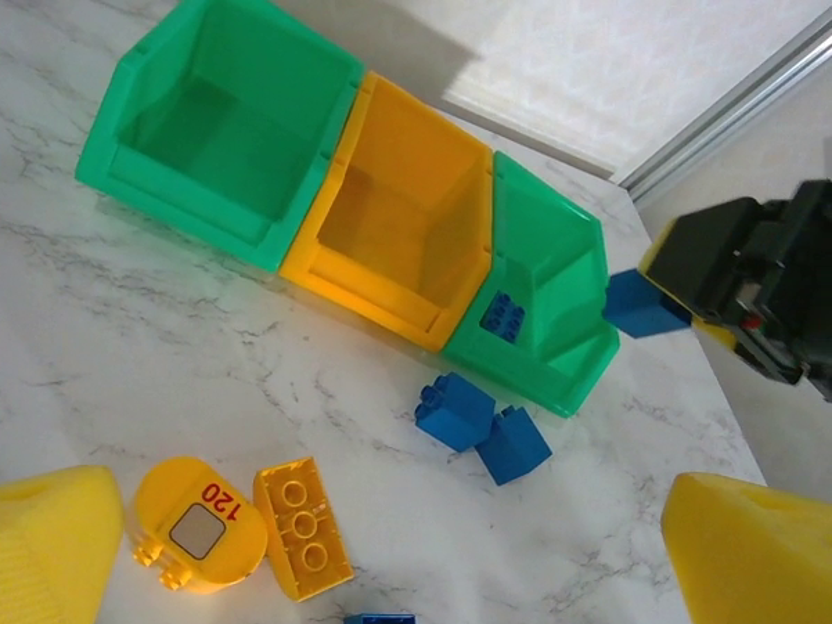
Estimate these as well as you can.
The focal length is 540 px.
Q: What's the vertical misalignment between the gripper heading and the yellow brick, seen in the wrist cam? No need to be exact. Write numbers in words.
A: one hundred fifty millimetres down
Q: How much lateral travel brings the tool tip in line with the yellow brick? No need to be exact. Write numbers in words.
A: forty-five millimetres left
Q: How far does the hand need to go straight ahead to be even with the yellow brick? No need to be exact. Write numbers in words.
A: one hundred nineteen millimetres
